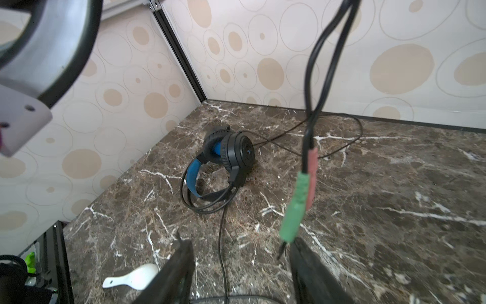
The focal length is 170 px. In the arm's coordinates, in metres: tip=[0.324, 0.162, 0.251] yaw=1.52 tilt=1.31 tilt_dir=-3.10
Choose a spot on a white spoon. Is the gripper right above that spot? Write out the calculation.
White spoon: pixel (132, 277)
Going straight down, the gripper lands: below the image
Offset right in the image ≈ -0.310 m
Offset up in the image ≈ 0.059 m
Image right, in the arm's axes = (cos(yaw), sin(yaw)) = (cos(1.52), sin(1.52)) = (0.051, 0.999)
Image up, in the arm's axes = (-sin(yaw), cos(yaw)) = (-0.999, 0.051)
Move = offset right × image right + offset up × image up = -0.310 × (0.051, 0.999) + 0.059 × (-0.999, 0.051) = (-0.075, -0.307) m
New position = tip + move = (0.324, 0.162) + (-0.075, -0.307) = (0.249, -0.145) m
Length of the move = √((-0.075)² + (-0.307)²) = 0.316 m
Lined up (within 0.02 m)? 0.316 ≥ 0.02, so no
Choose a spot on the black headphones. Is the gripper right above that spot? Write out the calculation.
Black headphones: pixel (226, 157)
Going straight down, the gripper lands: below the image
Offset right in the image ≈ -0.089 m
Offset up in the image ≈ 0.248 m
Image right, in the arm's axes = (cos(yaw), sin(yaw)) = (cos(1.52), sin(1.52)) = (0.051, 0.999)
Image up, in the arm's axes = (-sin(yaw), cos(yaw)) = (-0.999, 0.051)
Move = offset right × image right + offset up × image up = -0.089 × (0.051, 0.999) + 0.248 × (-0.999, 0.051) = (-0.252, -0.076) m
New position = tip + move = (0.324, 0.162) + (-0.252, -0.076) = (0.072, 0.086) m
Length of the move = √((-0.252)² + (-0.076)²) = 0.263 m
Lined up (within 0.02 m)? 0.263 ≥ 0.02, so no
